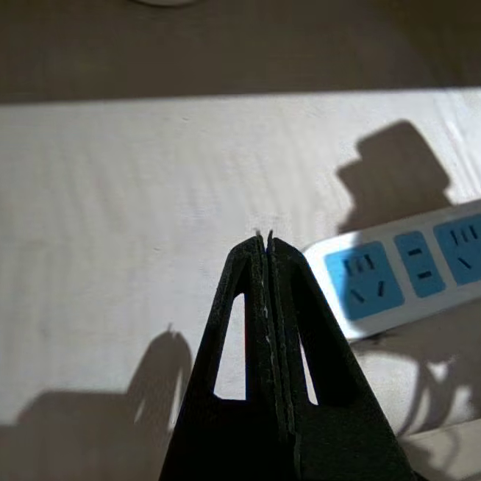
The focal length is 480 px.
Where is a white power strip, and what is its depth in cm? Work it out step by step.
Location: (409, 267)
Opposite edges: (428, 213), (458, 304)
Size in the image = sqrt((458 - 428)**2 + (304 - 213)**2) = 96 px
Actual size ~ 5.1 cm
Depth = focal length * actual size / size in the image = 480 * 5.1 / 96 = 25.5 cm
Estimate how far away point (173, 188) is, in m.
0.26
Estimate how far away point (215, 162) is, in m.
0.28
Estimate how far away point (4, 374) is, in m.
0.22
